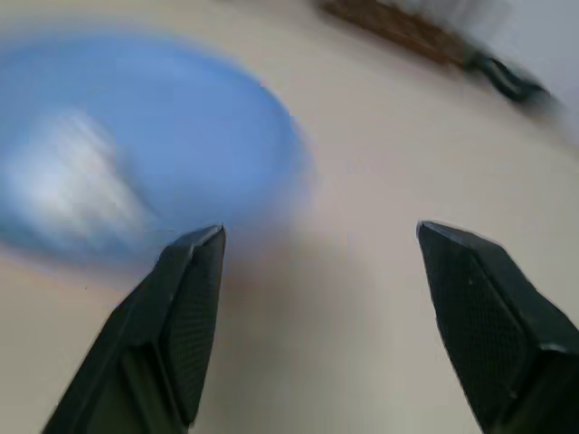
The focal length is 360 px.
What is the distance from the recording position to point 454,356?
0.08m

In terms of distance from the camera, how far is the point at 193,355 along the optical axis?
71 mm

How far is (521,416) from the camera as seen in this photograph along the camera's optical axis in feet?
0.20

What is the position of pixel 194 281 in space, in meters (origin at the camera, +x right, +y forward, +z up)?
(-0.019, 0.074, -0.014)

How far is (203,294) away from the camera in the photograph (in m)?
0.08

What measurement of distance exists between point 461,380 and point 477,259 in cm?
2.7

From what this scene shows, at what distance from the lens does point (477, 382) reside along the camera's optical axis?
70 millimetres

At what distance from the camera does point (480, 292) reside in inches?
2.72

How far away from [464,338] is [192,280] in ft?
0.19

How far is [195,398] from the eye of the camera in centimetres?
7.2

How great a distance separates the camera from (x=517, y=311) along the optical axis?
6.0 cm

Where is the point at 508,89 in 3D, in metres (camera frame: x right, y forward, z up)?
(0.336, 0.534, 0.191)

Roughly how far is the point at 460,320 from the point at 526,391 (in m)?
0.02

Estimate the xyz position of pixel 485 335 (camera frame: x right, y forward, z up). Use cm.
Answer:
(3.8, 6.7, -2.3)

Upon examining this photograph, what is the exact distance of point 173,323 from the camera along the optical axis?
0.06m
